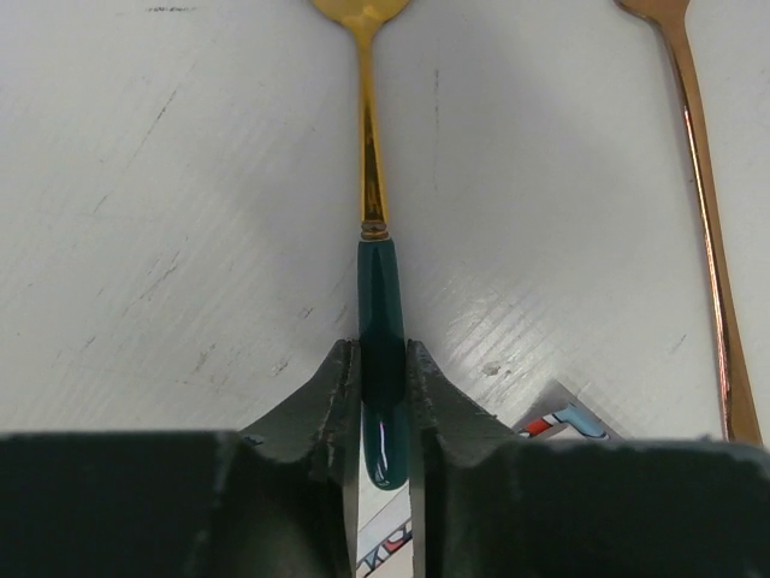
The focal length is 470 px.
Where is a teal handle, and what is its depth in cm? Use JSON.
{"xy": [380, 319], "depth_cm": 14.1}
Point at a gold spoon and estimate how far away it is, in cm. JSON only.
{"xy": [739, 418], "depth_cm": 15.6}
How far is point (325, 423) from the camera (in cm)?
8.1
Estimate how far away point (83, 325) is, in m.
0.151
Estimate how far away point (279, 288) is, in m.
0.147
